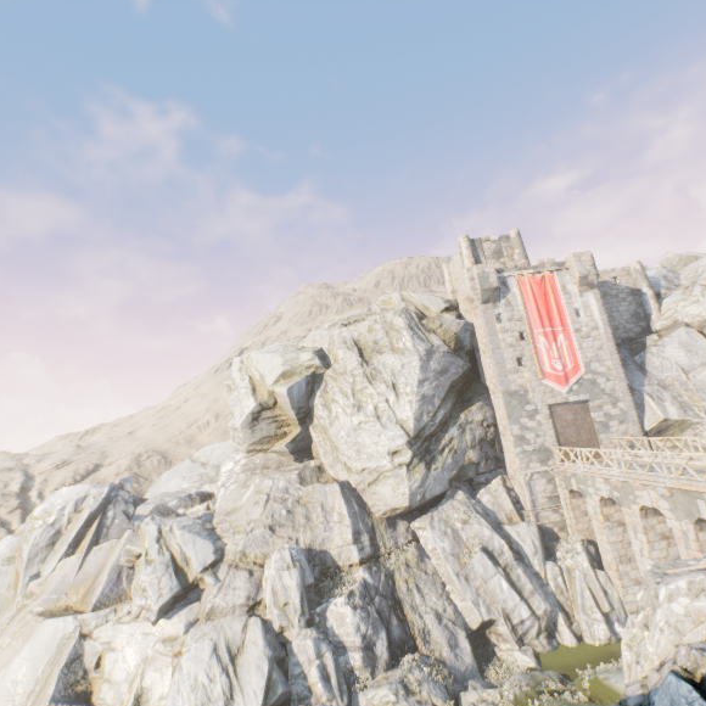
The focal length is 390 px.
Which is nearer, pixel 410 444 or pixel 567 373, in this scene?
pixel 410 444

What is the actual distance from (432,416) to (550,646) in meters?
13.4

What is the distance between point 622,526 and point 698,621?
62.0 feet

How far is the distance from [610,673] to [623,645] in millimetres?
12160

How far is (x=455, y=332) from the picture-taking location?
30.3 meters

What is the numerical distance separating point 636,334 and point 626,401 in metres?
7.60

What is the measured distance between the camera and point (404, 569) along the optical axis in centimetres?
2316

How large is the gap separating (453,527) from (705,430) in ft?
59.6

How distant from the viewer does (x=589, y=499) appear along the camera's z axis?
23.4 metres

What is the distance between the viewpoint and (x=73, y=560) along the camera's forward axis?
23.5 metres

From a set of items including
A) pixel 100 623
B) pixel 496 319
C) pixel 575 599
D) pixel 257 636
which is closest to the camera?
pixel 257 636

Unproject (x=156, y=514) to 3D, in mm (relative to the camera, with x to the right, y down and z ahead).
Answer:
(-13280, 10894, 26308)

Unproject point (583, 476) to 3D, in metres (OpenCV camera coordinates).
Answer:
(13.55, 7.27, 23.29)

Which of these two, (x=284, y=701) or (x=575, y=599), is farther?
(x=575, y=599)

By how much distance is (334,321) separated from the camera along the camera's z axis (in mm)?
33647

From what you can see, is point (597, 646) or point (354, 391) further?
point (354, 391)

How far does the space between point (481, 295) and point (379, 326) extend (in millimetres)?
7837

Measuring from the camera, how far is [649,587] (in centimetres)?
806

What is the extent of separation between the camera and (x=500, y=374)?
27.6m

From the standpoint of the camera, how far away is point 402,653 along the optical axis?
64.8 feet

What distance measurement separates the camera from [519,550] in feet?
79.1

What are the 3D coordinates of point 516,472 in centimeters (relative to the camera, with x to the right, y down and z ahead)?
(1084, 796, 2618)

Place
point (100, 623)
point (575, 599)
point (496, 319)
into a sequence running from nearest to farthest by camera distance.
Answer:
point (100, 623)
point (575, 599)
point (496, 319)
